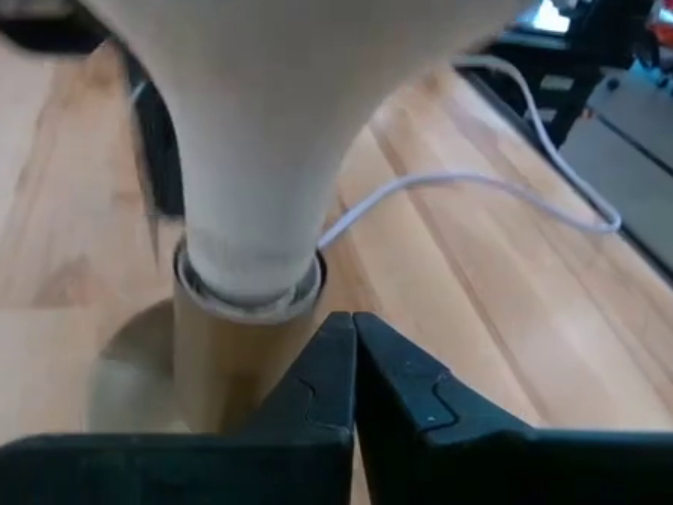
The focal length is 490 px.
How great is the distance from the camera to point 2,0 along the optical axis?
6.95 inches

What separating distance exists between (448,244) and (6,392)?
224 mm

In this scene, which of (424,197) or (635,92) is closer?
(424,197)

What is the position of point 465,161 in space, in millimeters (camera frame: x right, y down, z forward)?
(94, -68, 366)

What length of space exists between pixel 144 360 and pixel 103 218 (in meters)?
0.089

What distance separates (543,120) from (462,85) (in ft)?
0.690

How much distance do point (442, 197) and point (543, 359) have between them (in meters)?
0.126

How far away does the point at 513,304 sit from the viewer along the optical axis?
26.0 cm

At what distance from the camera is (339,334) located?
0.091 metres

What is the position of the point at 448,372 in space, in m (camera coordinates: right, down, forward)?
(0.017, 0.018, 0.076)

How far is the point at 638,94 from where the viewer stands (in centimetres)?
314.3

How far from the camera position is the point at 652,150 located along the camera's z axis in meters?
2.506

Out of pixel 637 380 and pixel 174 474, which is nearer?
pixel 174 474

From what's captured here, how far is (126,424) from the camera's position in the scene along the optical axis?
0.551 feet

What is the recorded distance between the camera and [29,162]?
25.9cm

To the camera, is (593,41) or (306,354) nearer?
(306,354)

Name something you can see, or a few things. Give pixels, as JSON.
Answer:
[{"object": "bulb", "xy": [266, 124]}]

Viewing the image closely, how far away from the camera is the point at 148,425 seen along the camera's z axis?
169 millimetres
